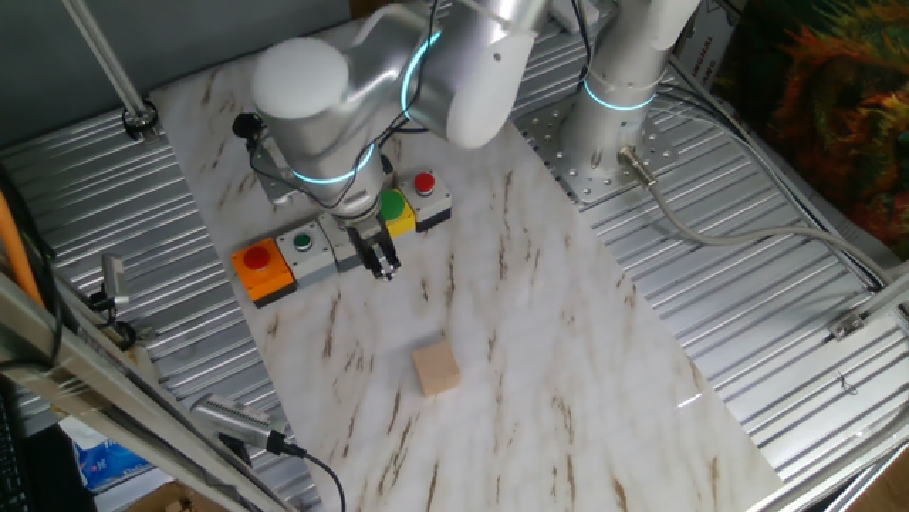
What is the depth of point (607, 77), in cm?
104.9
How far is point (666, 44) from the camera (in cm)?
98.6
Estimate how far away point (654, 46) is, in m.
0.97
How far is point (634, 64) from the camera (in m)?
1.01
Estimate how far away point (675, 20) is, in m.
0.93
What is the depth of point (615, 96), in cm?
107.0
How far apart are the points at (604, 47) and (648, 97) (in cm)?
12.9
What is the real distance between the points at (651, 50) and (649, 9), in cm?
8.9
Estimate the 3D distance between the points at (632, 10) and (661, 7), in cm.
4.8
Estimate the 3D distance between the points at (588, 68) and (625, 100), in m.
0.08
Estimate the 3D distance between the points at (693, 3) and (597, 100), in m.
0.22
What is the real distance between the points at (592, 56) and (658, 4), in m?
0.18
